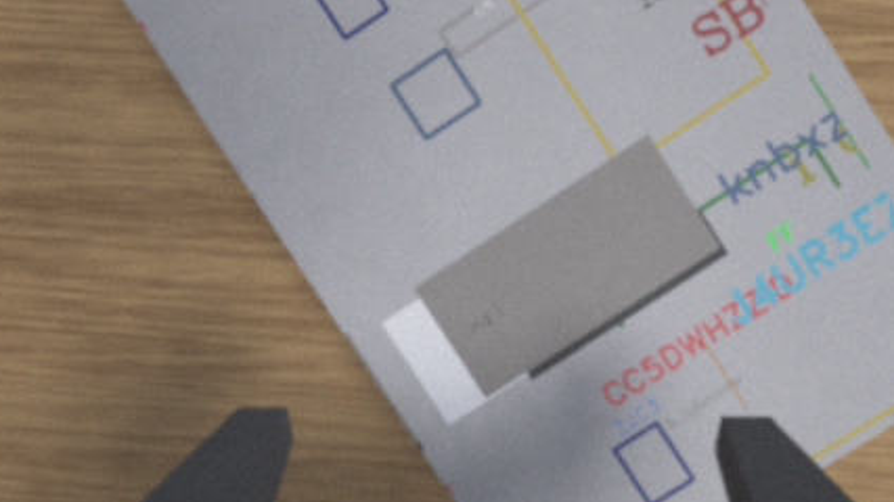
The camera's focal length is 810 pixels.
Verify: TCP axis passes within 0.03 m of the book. Yes
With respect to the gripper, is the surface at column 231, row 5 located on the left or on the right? left
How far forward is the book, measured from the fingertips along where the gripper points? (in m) 0.068
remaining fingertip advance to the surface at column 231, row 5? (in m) 0.086
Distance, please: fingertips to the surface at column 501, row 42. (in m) 0.088
